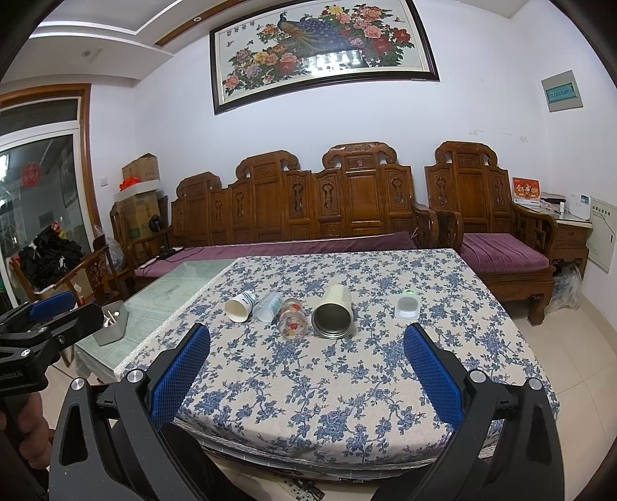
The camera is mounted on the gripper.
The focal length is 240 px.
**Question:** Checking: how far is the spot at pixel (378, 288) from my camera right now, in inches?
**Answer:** 27.2 inches

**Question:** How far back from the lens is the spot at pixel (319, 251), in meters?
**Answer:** 1.408 meters

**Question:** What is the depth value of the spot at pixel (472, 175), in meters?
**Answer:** 1.297 meters

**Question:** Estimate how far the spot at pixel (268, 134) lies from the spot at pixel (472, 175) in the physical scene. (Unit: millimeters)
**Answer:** 1540 millimeters

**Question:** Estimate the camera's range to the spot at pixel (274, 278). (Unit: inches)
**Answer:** 34.0 inches

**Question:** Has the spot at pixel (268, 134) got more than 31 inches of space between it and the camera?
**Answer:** yes

